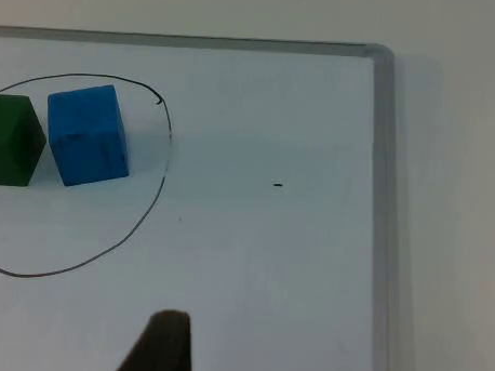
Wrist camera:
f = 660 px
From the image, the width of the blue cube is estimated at five centimetres.
